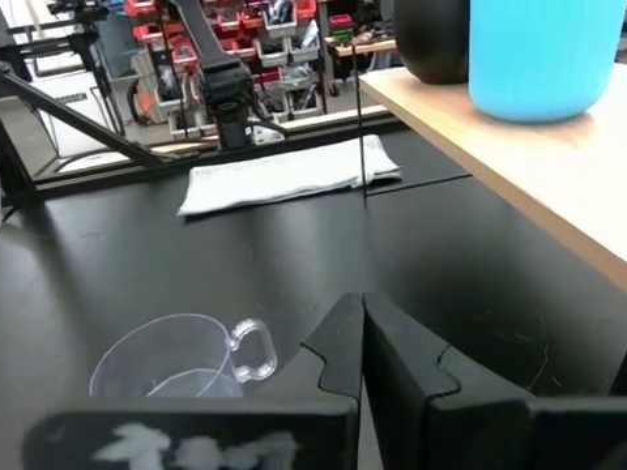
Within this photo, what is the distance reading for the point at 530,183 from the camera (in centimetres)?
20.2

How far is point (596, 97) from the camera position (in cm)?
25.2

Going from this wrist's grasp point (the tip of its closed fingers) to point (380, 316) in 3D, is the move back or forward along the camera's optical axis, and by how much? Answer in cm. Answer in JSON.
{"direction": "back", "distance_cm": 2.2}

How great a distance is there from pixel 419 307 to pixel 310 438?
33.3 centimetres

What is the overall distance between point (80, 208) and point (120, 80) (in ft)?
10.694

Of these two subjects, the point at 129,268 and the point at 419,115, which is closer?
the point at 419,115

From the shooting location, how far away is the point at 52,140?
3.344m

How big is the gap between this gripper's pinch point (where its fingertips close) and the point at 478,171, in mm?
160

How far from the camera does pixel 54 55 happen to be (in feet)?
10.148

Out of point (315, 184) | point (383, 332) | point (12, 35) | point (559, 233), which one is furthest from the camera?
point (12, 35)

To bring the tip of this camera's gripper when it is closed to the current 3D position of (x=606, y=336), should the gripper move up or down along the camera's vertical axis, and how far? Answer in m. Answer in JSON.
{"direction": "down", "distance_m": 0.054}

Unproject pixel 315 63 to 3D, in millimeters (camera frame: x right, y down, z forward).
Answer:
(11, -917, 2249)

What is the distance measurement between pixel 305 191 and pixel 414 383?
0.517 meters

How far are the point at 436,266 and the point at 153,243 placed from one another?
33.5 centimetres

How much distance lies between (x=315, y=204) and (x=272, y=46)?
6.148 feet

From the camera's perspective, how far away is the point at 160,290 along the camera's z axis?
43.0 cm

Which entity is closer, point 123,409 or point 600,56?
point 123,409

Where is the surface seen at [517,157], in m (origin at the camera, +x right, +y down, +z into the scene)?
(0.112, -0.043, 0.230)

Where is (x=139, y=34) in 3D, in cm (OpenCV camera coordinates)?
(-90.2, -103.8, 217.9)

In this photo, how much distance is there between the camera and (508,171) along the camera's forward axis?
0.707ft

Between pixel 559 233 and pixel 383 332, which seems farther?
pixel 559 233

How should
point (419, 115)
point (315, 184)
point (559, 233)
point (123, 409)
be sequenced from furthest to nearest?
1. point (315, 184)
2. point (419, 115)
3. point (559, 233)
4. point (123, 409)

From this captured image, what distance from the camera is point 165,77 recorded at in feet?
7.341

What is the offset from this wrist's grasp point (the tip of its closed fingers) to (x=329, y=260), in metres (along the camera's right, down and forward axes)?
(0.005, 0.007, 0.324)

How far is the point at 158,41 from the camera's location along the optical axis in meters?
2.163

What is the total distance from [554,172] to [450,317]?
163 millimetres

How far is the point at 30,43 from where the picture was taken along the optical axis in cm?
301.0
